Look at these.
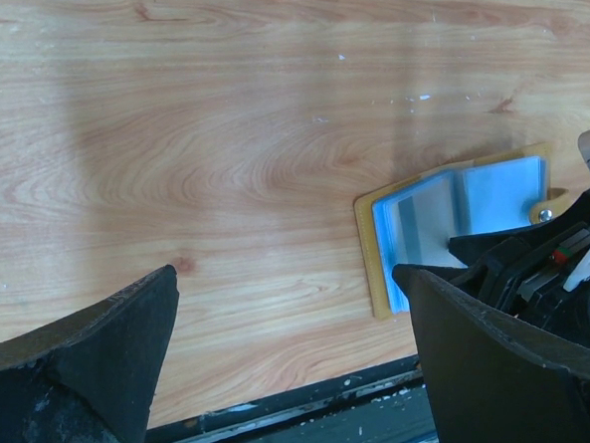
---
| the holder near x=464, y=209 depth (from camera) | 32 cm |
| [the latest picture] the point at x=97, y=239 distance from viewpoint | 24 cm |
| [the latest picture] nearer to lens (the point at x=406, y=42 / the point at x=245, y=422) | the point at x=406, y=42 |
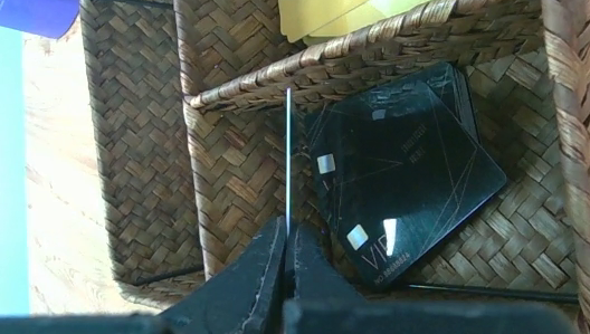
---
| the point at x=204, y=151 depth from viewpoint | 21 cm |
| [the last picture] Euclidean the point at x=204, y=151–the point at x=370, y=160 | 7 cm |
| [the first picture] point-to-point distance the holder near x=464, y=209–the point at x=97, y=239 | 25 cm |
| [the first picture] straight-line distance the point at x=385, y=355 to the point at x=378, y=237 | 11 cm |
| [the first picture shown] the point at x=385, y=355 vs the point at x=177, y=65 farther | the point at x=385, y=355 |
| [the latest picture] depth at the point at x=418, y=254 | 20 cm |
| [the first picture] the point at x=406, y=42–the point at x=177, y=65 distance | 15 cm |
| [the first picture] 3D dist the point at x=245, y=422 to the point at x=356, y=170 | 21 cm |
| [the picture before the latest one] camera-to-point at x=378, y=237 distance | 30 cm |
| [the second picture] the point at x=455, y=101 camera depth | 19 cm |
